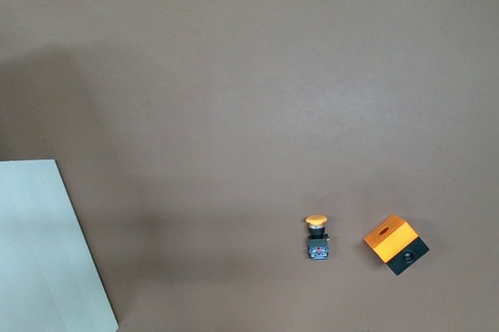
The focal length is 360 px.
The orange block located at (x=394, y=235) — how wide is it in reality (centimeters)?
7.0 cm
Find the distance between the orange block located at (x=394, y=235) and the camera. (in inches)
23.3 in
